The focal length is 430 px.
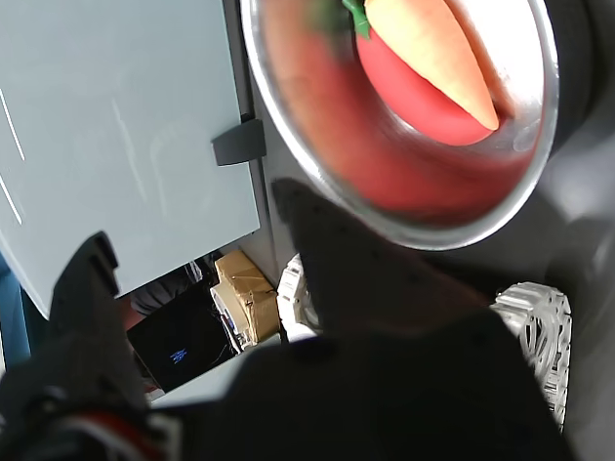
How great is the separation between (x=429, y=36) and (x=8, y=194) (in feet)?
1.490

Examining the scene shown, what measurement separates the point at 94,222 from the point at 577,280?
50.1 centimetres

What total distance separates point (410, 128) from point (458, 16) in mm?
95

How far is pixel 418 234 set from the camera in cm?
22.0

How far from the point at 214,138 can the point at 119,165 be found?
125mm

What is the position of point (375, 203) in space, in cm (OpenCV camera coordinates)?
(4.2, -1.6, 25.7)

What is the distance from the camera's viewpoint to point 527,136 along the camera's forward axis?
226 millimetres

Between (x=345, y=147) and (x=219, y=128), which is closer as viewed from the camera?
(x=345, y=147)

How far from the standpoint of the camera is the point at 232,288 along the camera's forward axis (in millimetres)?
737

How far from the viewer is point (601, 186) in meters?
0.197

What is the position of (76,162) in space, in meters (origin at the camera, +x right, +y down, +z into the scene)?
(-0.264, -0.078, 0.418)

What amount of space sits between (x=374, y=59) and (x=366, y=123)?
1.96 inches

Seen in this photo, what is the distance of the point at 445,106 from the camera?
0.837ft

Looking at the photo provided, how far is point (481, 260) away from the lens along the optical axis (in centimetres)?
31.6

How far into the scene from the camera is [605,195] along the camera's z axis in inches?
7.76

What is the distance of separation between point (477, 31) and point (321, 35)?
115 millimetres

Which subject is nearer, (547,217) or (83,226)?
(547,217)

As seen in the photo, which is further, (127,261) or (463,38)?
(127,261)

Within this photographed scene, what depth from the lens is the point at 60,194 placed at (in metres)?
0.422

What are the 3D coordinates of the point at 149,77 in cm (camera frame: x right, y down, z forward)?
(-17.8, -17.4, 42.6)

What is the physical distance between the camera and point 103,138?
0.426 meters
